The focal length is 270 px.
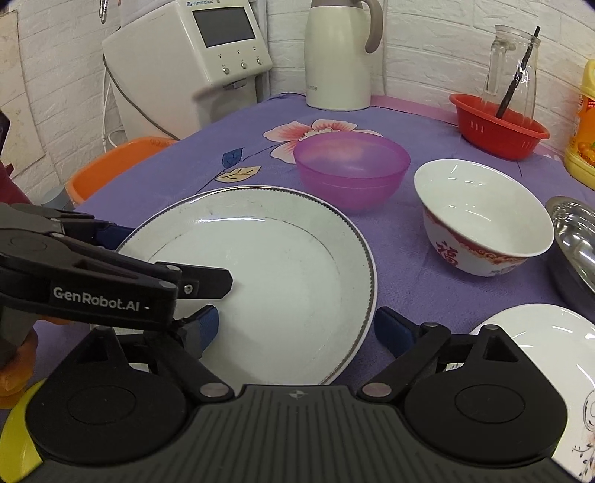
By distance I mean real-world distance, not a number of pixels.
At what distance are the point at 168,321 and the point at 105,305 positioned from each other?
2.6 centimetres

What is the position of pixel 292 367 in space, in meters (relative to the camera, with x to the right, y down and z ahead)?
(-0.003, 0.060, 0.124)

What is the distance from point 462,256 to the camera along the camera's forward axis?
147 millimetres

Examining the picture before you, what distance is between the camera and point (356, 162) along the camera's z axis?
10.34 inches

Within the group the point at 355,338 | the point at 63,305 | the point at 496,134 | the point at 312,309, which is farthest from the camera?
the point at 496,134

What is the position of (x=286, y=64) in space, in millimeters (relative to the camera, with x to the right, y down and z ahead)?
(-29, -429, 569)

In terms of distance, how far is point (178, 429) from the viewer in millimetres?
42

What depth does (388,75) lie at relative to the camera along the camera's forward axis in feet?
1.577

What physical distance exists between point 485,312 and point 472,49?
1.640ft

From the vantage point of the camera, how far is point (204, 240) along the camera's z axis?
6.97 inches

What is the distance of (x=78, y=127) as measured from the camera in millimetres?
608

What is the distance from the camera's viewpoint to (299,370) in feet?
0.400

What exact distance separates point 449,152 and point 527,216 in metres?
0.195

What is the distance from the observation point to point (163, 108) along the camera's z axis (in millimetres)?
542

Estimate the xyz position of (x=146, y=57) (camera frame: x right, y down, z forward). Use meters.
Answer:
(-0.345, -0.420, 0.456)

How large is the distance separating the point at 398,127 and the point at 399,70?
19.3cm

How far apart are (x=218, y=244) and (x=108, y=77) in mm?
870

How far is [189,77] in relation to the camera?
1.467ft

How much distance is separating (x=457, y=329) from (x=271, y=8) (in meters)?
0.712

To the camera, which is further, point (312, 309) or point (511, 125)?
point (511, 125)

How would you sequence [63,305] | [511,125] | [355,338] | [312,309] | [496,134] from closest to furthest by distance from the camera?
[63,305] → [355,338] → [312,309] → [511,125] → [496,134]

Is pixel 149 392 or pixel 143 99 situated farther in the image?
pixel 143 99

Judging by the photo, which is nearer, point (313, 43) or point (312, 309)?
point (312, 309)
